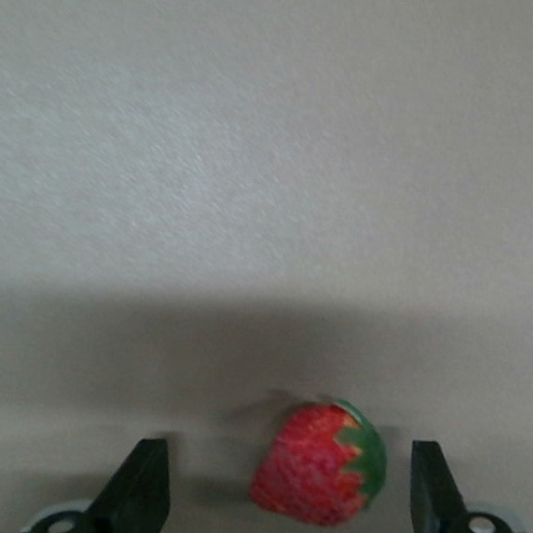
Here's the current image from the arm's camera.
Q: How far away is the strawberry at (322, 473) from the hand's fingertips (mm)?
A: 17 mm
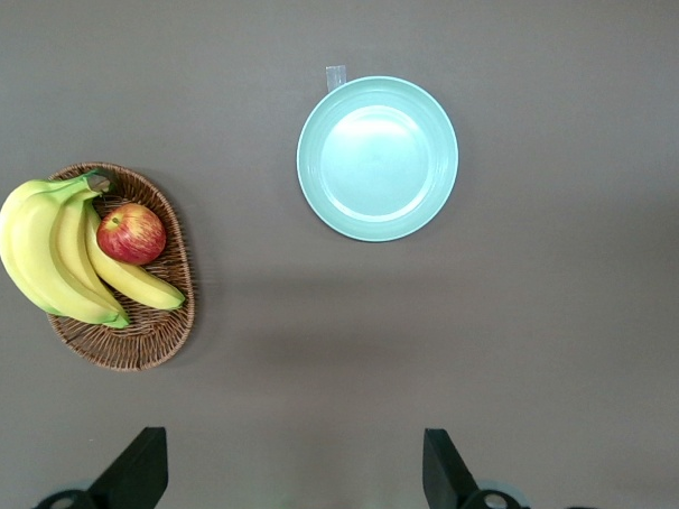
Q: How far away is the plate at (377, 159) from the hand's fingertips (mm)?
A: 442 mm
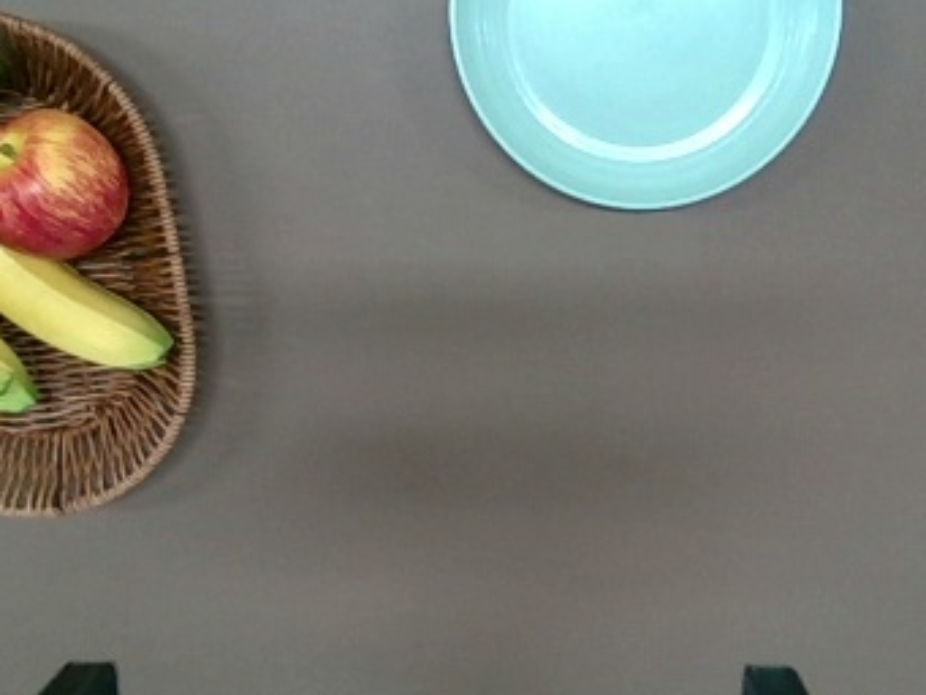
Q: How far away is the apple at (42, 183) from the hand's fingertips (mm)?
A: 416 mm
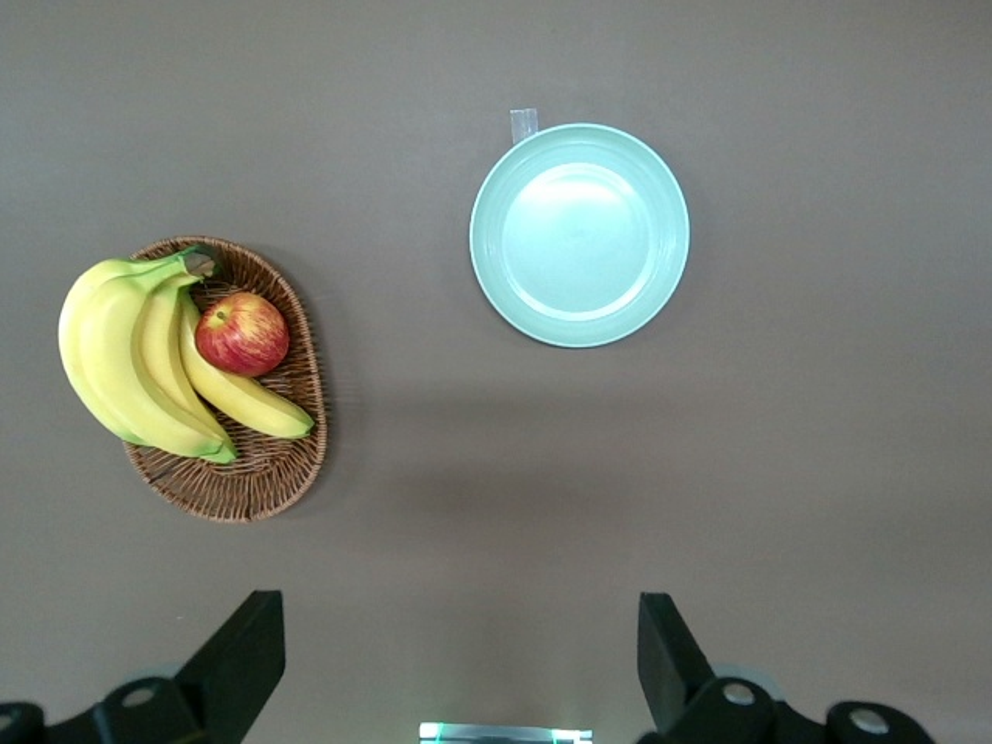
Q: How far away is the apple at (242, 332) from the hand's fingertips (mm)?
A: 420 mm
